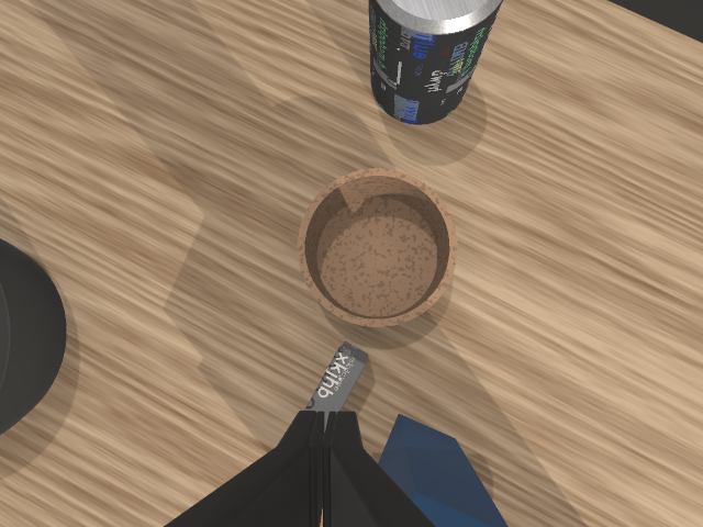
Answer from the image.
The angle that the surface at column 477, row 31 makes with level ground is 90°.
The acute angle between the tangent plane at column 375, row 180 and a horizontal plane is 89°.
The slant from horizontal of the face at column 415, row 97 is 90°.
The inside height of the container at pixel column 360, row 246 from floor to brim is 5 cm.
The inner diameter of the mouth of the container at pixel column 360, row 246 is 8 cm.
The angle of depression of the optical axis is 84°.
